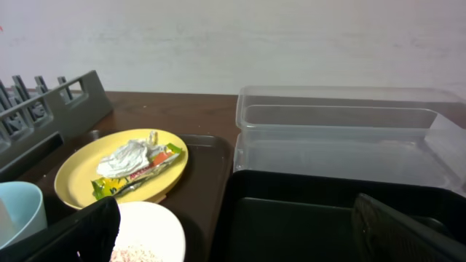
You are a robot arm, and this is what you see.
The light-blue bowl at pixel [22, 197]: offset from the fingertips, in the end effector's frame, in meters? left 0.247m, down 0.116m, forward 0.144m
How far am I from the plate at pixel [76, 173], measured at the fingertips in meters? around 0.350m
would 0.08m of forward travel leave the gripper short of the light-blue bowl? yes
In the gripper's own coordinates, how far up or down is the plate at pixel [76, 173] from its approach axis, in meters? down 0.136m
